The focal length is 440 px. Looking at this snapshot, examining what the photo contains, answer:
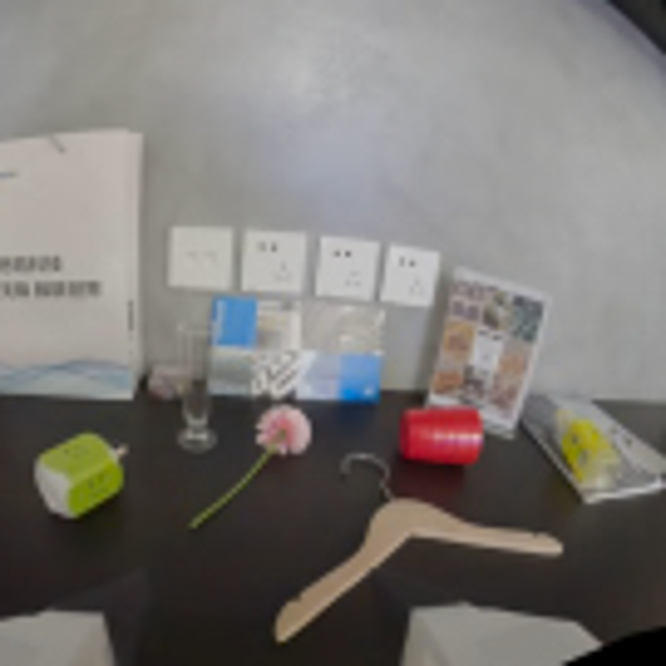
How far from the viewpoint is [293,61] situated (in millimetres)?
507

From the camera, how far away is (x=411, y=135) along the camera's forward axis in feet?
1.87

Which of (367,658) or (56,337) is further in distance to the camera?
(56,337)

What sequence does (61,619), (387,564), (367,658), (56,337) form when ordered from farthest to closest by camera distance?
(56,337)
(387,564)
(367,658)
(61,619)

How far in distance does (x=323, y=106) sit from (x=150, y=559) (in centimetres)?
57.2

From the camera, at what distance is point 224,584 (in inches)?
11.39

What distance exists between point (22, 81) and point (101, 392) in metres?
0.49

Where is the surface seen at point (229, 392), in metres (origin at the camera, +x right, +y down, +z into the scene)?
(-0.145, 0.083, 0.591)

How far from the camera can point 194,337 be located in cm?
44.3

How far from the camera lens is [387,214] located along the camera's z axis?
0.60 m

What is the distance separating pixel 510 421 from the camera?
0.60 m

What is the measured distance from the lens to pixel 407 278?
62.9cm

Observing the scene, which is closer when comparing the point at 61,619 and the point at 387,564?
the point at 61,619

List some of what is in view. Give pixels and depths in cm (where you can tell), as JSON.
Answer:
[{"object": "small glass", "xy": [194, 407]}, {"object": "white paper bag", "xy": [51, 263], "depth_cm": 43.4}, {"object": "wooden hanger", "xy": [397, 520]}, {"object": "plastic packet", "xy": [594, 446], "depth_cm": 47.8}, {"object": "leaflet", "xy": [490, 342], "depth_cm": 59.5}, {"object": "red can", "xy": [441, 436], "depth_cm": 47.6}]

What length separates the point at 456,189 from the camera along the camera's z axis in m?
0.61

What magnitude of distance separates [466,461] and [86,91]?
2.273 ft

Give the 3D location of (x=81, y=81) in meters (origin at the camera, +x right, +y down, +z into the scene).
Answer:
(-0.323, -0.367, 0.449)

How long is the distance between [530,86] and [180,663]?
860 millimetres
